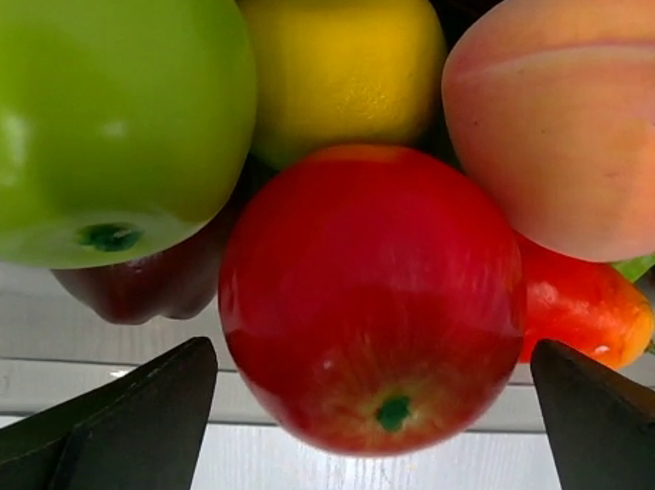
**Question:** Does the red round fruit @ (371, 295) sit sideways between the green apple and the image's left edge?
**Answer:** no

**Question:** In the camera's image, would moving the green apple straight to the left head it toward the red round fruit @ (371, 295)?
**Answer:** no

**Question:** Suppose a person claims the lemon is farther from the lens than the green apple. Is that person right or wrong?
**Answer:** right

